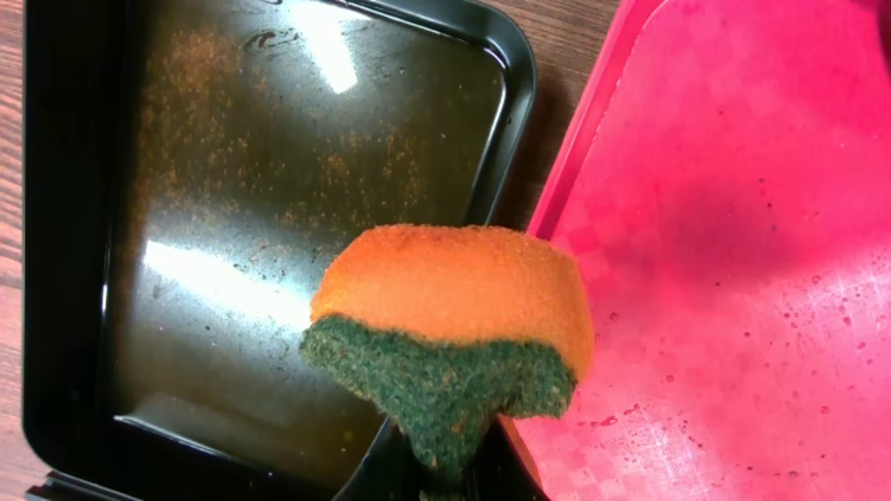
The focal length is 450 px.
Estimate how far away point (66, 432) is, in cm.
24.7
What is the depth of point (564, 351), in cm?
7.3
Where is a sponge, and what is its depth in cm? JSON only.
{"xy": [450, 334], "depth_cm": 6.8}
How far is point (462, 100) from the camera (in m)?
0.19
